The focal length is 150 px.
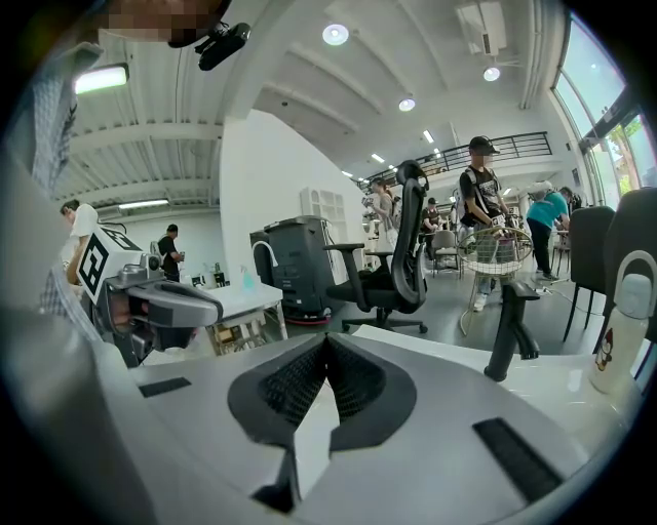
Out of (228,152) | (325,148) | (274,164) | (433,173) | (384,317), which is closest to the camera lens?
(384,317)

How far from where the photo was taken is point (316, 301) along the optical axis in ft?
4.57

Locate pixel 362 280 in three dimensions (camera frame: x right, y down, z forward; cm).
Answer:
(20.4, 12.9, 91.1)

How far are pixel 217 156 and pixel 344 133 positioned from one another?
6.16 meters

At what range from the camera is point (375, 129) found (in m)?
5.18

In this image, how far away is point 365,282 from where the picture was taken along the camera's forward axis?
0.89 metres

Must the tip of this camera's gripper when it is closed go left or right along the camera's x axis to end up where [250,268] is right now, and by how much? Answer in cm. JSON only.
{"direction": "left", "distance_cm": 75.2}

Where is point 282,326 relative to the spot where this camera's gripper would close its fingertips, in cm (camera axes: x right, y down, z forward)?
(-29.2, 39.0, 84.1)

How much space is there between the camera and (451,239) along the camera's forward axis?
75.64 inches

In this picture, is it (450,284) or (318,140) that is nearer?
(450,284)

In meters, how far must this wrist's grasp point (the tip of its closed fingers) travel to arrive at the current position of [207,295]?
0.15

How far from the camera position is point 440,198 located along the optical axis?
4.49m

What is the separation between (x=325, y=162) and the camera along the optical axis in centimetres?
343.4

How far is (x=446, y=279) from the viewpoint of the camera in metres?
2.13

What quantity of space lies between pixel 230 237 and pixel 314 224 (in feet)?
2.67

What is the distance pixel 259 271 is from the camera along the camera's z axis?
1.61 meters

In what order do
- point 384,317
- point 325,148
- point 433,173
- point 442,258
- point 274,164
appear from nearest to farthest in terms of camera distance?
point 384,317
point 274,164
point 442,258
point 433,173
point 325,148

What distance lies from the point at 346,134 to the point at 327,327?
309.60 inches

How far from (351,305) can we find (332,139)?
7.43 m

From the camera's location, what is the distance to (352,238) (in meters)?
3.68

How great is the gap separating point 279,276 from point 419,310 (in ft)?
4.68

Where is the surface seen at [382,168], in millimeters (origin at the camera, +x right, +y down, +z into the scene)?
(2335, -3924, 6024)

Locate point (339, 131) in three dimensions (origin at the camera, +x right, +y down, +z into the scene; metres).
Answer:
(0.462, -5.520, 5.648)

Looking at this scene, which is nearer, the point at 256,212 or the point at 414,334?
the point at 414,334

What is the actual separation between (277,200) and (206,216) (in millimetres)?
2327

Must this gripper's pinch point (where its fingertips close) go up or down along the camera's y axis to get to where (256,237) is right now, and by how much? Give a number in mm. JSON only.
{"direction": "up", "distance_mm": 283}
